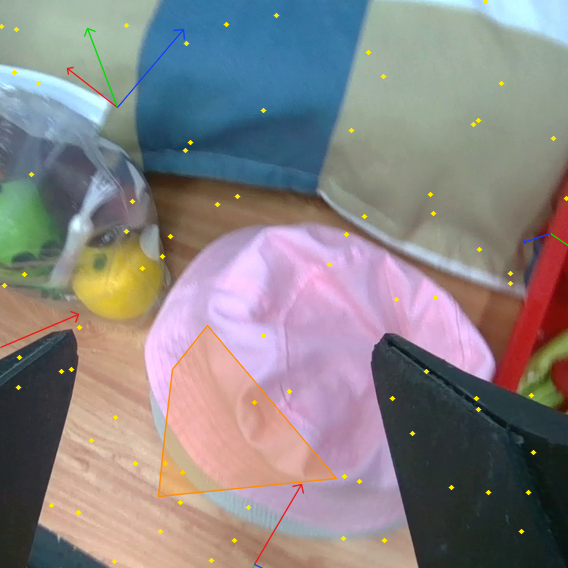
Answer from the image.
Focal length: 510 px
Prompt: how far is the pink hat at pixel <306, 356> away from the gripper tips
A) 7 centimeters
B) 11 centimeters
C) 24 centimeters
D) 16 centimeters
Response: D)

